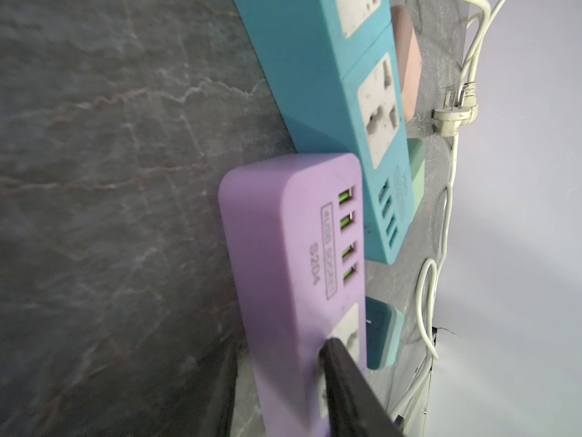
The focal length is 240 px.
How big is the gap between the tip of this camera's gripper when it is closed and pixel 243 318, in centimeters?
1.7

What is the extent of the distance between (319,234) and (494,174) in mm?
474

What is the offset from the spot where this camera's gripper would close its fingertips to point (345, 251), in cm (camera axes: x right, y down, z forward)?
(2.9, -3.7, 0.6)

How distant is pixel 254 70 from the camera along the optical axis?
3.57 inches

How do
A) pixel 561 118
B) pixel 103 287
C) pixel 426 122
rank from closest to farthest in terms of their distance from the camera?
pixel 103 287 < pixel 426 122 < pixel 561 118

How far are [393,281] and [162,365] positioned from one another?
0.226m

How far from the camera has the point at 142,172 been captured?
66 mm

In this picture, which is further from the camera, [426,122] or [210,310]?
[426,122]

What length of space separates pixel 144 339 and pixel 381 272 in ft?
0.636

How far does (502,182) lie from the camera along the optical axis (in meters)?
0.419

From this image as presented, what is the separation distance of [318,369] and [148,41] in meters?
0.113

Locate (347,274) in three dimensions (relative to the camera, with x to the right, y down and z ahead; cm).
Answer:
(2.3, 2.2, 10.4)

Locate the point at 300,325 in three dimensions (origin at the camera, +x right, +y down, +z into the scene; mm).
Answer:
(3, 33, 81)

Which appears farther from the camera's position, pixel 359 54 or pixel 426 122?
pixel 426 122

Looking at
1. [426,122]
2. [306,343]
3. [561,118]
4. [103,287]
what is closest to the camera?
[103,287]

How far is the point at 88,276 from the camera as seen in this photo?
59mm

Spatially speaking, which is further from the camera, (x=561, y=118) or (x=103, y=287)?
(x=561, y=118)

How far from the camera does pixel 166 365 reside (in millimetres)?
79

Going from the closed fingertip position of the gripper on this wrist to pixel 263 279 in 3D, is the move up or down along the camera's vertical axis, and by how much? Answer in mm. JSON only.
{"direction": "up", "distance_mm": 31}

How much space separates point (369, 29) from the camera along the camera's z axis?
0.090 m

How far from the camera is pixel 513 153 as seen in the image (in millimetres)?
407

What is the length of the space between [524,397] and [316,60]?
2.088 ft

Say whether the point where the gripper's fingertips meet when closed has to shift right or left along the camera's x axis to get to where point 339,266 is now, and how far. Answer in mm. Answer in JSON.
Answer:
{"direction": "right", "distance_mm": 25}

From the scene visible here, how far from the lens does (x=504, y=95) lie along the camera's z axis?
40.2 cm

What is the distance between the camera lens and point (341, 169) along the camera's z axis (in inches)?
3.46

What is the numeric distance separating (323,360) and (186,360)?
50 mm

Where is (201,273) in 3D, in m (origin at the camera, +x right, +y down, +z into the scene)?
(-0.032, 0.018, 0.085)
